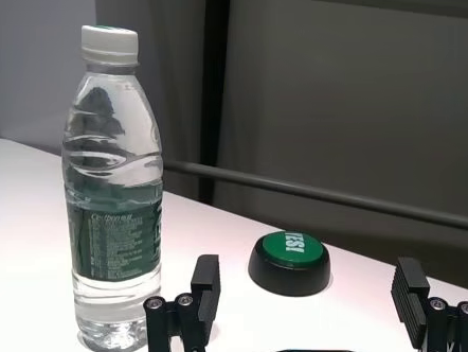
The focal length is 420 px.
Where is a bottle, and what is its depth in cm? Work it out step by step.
Position in the image: (111, 153)
Opposite edges: (65, 189), (162, 189)
Size in the image = 162 - 65 = 97 px
True size ≈ 5.8 cm
Distance from the camera = focal length × true size / size in the image = 420 × 5.8 / 97 = 25.1 cm
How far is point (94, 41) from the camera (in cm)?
23.1
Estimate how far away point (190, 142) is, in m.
0.926
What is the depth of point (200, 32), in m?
0.858
